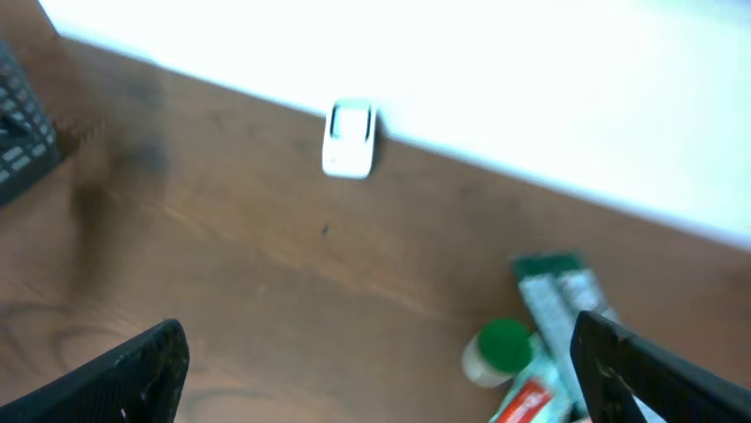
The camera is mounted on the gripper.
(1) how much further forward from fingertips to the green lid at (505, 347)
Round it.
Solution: 28 centimeters forward.
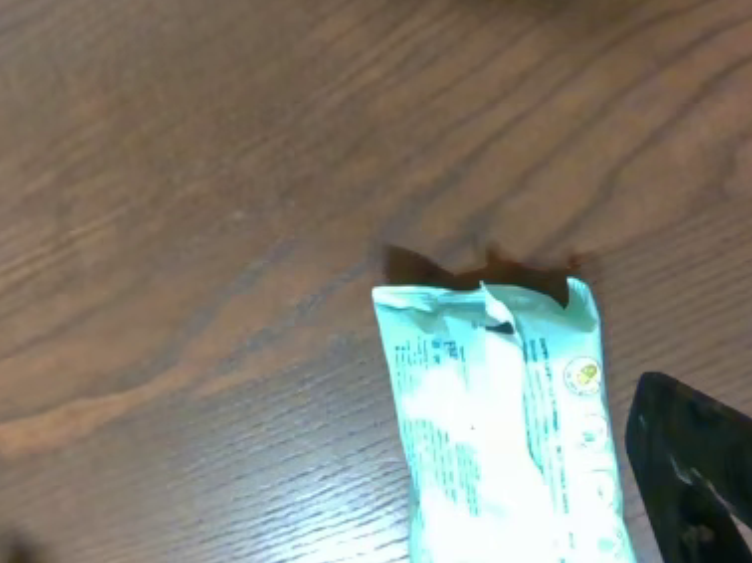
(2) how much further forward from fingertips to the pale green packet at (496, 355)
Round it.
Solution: 11 centimeters forward.
